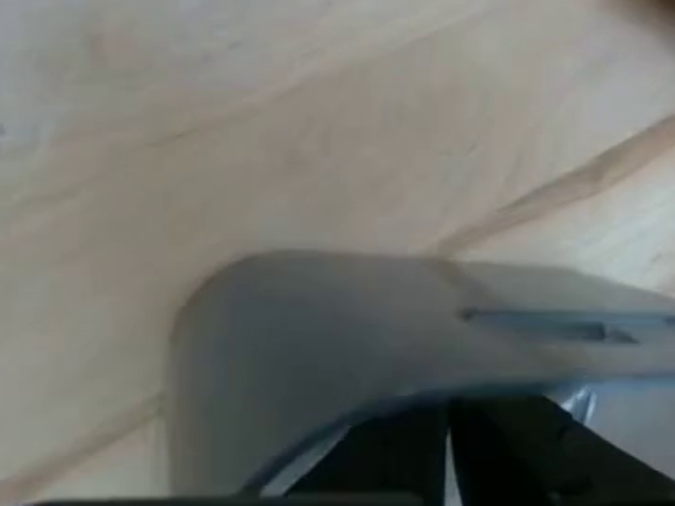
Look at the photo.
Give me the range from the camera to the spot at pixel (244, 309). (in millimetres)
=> 123 mm
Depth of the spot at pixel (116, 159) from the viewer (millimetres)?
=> 119 mm
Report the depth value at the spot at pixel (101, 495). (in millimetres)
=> 136 mm
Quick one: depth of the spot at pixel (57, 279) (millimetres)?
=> 122 mm
